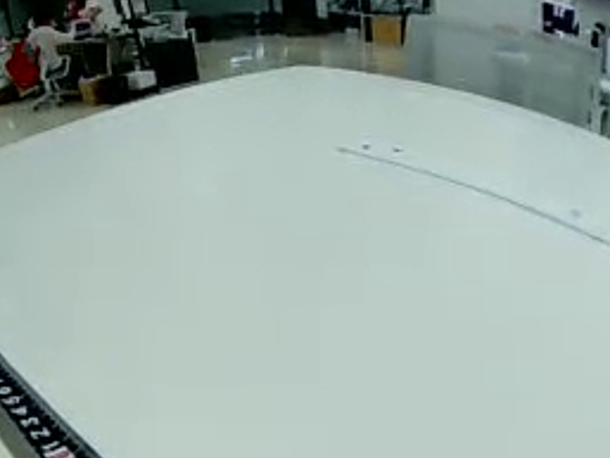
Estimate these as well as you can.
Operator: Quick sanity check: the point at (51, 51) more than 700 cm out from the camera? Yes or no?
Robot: No
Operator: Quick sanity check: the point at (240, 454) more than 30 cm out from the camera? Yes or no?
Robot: No
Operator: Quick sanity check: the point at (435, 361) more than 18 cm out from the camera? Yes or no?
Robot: Yes
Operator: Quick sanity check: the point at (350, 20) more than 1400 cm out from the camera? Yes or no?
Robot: No
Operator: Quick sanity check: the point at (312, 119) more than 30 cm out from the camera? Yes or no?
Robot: Yes
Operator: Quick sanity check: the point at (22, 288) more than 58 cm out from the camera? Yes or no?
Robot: No
